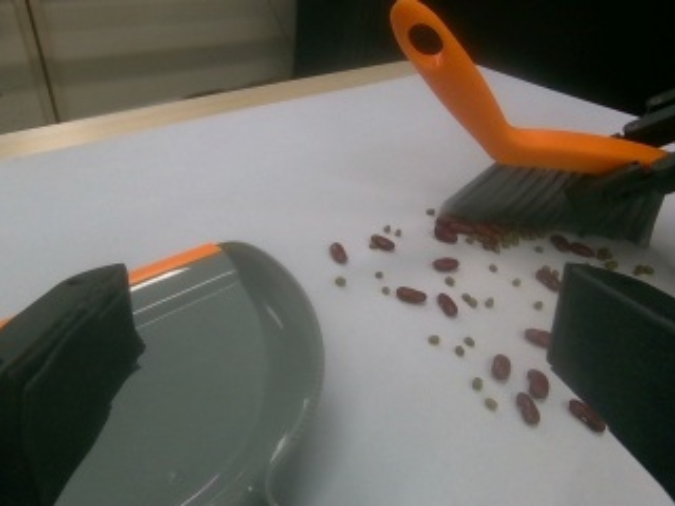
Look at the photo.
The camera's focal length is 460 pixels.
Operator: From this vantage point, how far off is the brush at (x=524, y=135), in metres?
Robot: The camera is 0.276m from the brush at (x=524, y=135).
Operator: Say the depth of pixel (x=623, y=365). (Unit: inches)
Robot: Close to 3.1in.
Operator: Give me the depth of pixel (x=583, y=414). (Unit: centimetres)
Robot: Pixel (x=583, y=414) sits about 21.2cm away.
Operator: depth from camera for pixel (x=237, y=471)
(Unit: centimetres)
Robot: 17.0cm.
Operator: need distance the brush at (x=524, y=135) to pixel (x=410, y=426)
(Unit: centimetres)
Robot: ~17.9cm
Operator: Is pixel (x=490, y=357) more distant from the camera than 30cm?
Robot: nope
